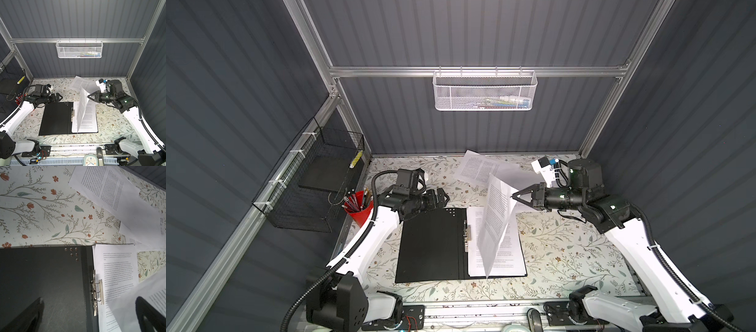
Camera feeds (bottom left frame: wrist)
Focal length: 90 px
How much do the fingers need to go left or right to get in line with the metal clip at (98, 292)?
Roughly 2.8 centimeters right.
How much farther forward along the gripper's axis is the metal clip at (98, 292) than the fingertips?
About 13.3 centimeters, forward only.
